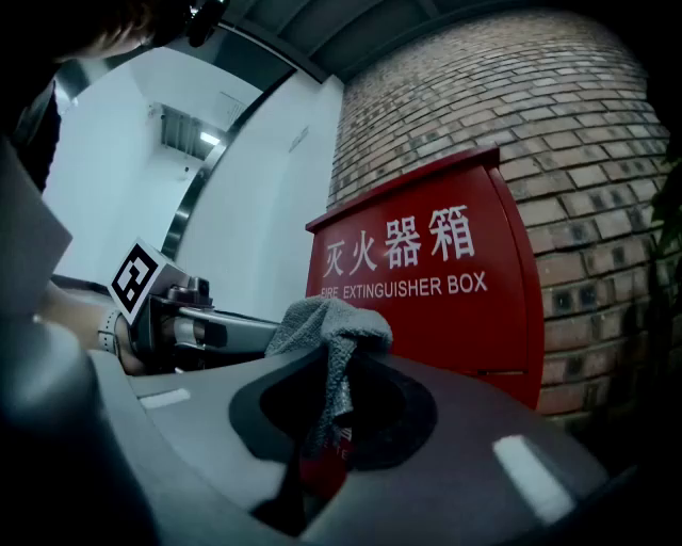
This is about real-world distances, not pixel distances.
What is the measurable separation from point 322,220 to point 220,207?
19.62 inches

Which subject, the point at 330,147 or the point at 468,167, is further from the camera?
the point at 330,147

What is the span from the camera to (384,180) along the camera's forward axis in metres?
0.505

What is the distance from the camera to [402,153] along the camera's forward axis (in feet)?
1.551

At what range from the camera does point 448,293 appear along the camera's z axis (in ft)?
0.473

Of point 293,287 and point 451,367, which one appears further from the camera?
point 293,287

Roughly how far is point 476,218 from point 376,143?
0.651 m

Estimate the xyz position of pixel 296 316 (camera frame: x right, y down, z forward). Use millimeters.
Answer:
(-36, 41, 131)

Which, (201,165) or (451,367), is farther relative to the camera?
(201,165)

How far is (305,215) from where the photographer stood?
0.665 meters

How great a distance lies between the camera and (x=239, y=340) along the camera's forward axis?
0.377ft

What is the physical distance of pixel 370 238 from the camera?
23.2cm

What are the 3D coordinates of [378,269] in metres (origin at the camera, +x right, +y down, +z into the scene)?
(0.053, 0.002, 0.209)

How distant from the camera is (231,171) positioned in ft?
1.837

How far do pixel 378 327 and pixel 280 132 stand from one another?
1088 millimetres

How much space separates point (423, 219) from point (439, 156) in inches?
15.08

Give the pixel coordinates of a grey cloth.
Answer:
(325,325)

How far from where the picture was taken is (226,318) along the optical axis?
11.8 centimetres
